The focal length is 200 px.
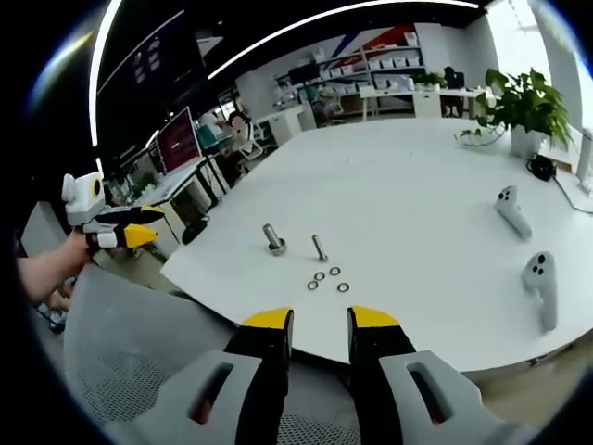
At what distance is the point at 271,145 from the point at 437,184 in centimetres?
374.4

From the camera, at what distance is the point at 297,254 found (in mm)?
384

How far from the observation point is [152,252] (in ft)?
7.753

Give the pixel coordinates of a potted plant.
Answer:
(523, 106)

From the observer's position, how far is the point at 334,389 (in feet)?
0.580

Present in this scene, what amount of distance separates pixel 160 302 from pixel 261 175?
0.643 m

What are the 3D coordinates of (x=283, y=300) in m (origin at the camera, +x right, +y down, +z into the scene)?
(-0.047, 0.131, 0.309)

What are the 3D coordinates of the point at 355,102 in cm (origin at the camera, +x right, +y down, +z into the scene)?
(115.3, -319.1, 442.2)

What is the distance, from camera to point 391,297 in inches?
10.09

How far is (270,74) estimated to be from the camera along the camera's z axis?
4441 mm

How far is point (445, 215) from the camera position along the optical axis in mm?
334

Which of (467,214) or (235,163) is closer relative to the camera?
(467,214)

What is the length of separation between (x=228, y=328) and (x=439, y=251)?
15.91 inches

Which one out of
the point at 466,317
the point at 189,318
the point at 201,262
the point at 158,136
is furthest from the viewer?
the point at 158,136

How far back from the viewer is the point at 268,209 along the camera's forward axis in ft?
1.828

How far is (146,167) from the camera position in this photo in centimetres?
328.8

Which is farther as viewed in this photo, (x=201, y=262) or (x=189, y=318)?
(x=201, y=262)

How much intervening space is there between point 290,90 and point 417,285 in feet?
17.651
